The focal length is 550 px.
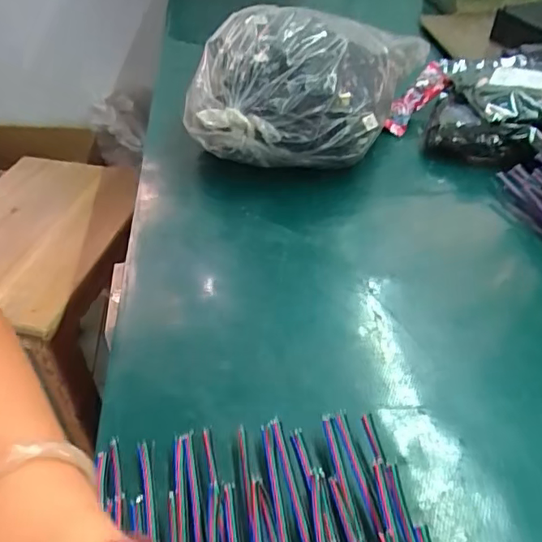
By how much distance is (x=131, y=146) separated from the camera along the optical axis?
4.804 ft

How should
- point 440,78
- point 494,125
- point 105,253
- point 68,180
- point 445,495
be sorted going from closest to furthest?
point 445,495 < point 494,125 < point 440,78 < point 105,253 < point 68,180

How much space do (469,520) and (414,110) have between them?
1.486 feet

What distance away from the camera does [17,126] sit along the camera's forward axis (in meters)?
1.507

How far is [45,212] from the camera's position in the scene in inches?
32.98

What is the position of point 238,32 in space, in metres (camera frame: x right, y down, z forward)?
(-0.031, -0.230, 0.524)

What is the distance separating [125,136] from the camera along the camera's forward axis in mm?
1461

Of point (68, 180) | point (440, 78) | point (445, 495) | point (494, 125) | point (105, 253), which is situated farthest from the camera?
point (68, 180)

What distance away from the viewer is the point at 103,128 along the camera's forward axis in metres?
1.470

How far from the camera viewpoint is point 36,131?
152.2 cm

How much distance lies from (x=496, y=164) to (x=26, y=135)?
136.0 centimetres

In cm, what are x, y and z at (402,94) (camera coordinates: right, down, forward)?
(14.7, -19.9, 61.8)

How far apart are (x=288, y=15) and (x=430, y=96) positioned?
0.646ft

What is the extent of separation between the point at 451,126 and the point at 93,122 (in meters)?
1.170

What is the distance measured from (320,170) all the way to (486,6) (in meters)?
0.550

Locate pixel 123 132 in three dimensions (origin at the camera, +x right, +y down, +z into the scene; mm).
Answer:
(-396, -372, 1457)

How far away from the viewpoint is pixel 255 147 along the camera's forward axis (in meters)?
0.483

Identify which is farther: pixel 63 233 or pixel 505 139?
pixel 63 233

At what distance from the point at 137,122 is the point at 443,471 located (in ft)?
4.561

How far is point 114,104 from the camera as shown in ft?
4.833

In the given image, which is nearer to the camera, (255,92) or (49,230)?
(255,92)

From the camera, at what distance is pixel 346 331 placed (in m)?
0.369

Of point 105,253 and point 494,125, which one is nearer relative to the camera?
point 494,125
